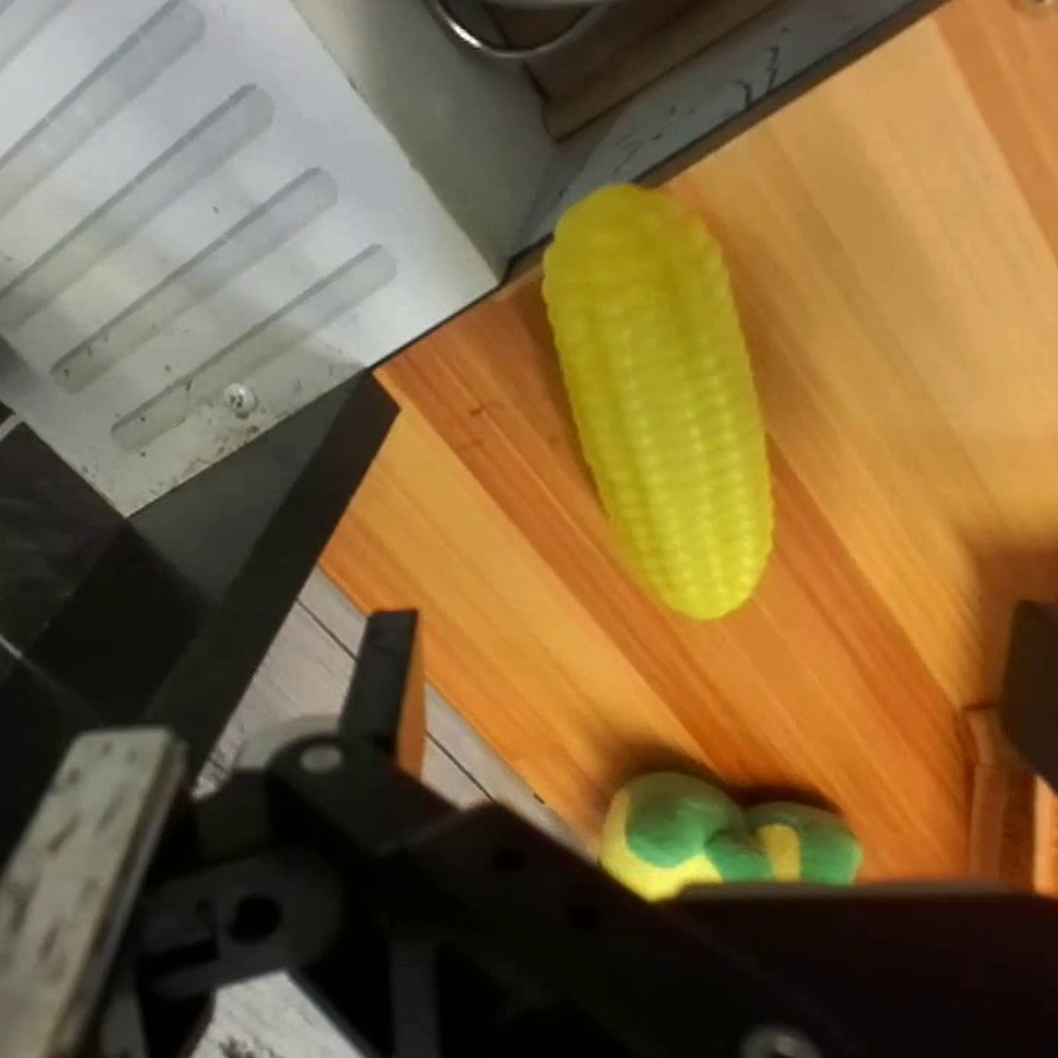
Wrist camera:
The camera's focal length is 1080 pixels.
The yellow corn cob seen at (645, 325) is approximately 3.2 cm in width.
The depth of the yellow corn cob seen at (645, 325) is 18.1 cm.
